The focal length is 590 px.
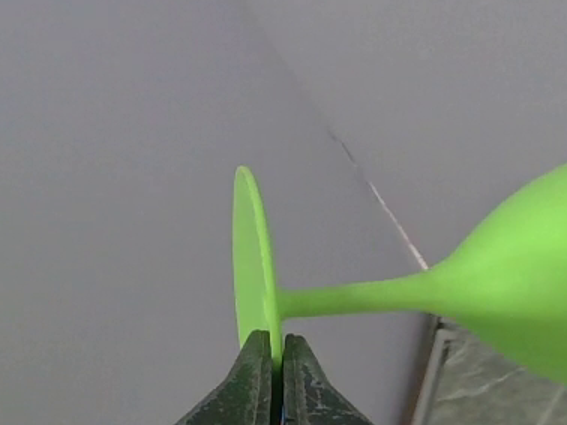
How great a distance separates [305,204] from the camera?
0.446 m

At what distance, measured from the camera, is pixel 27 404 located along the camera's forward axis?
0.866 feet

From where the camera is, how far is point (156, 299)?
0.327 m

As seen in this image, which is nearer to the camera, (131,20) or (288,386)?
(288,386)

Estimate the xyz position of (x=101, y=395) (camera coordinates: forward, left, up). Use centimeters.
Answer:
(29.6, 9.4, -9.5)

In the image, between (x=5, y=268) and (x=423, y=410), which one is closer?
(x=5, y=268)

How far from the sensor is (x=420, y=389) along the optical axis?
0.583m

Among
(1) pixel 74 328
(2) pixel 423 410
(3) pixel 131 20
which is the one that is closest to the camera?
(1) pixel 74 328

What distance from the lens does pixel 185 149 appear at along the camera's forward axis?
1.142 ft

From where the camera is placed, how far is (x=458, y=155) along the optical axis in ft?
1.516

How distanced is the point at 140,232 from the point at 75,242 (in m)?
0.041

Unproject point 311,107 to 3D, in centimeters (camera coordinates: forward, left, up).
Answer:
(45.5, -2.1, 7.8)

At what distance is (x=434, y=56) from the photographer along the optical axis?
15.29 inches

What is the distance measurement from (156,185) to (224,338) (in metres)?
0.109

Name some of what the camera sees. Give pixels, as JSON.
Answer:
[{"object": "thin foot disc", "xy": [252, 269]}]

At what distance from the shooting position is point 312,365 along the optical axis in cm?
11.7

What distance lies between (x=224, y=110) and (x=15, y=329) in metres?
0.184

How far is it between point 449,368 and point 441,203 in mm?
167
